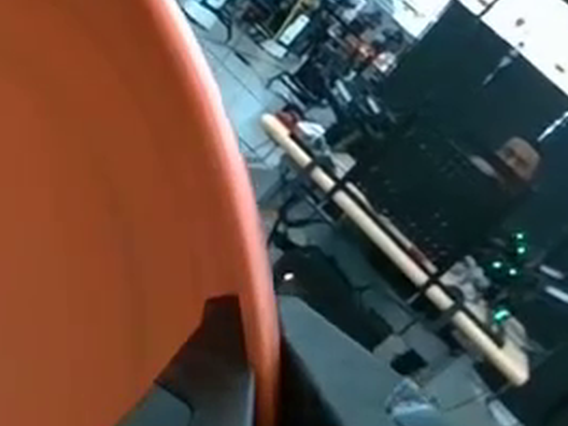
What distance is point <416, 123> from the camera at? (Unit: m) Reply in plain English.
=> Point <416, 123> lies at roughly 2.39 m from the camera.
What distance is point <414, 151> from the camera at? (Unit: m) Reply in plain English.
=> Point <414, 151> lies at roughly 2.38 m from the camera.
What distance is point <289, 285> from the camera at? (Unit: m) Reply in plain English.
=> Point <289, 285> lies at roughly 2.66 m from the camera.
